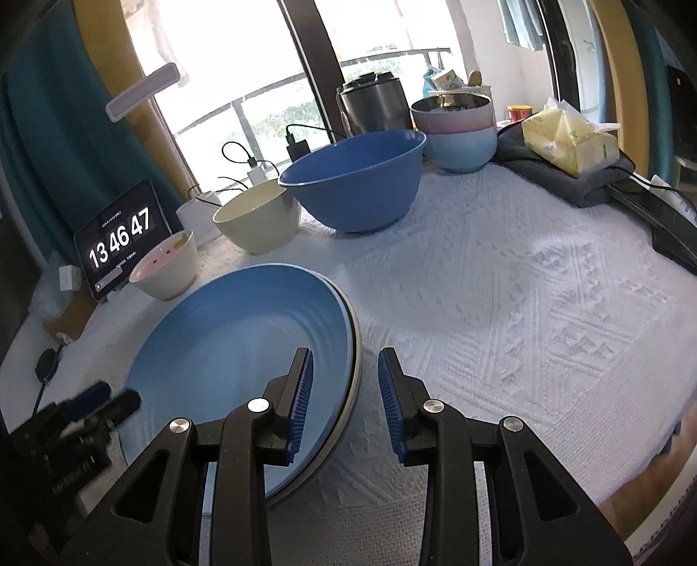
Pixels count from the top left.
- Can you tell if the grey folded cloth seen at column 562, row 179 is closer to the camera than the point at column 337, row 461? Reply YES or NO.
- NO
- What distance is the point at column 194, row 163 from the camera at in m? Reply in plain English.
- The estimated depth of the point at column 194, row 163 from the camera is 1.698 meters.
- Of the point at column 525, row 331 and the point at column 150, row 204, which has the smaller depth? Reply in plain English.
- Of the point at column 525, row 331 and the point at column 150, row 204, the camera is closer to the point at column 525, row 331.
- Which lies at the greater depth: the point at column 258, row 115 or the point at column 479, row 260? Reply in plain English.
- Between the point at column 258, row 115 and the point at column 479, row 260, the one lying at greater depth is the point at column 258, row 115.
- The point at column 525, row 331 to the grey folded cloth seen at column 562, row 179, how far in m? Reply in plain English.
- In the real scene, the point at column 525, row 331 and the grey folded cloth seen at column 562, row 179 are separated by 0.213 meters, point to point.
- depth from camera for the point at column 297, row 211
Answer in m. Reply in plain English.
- The camera sees the point at column 297, row 211 at a depth of 0.319 meters.
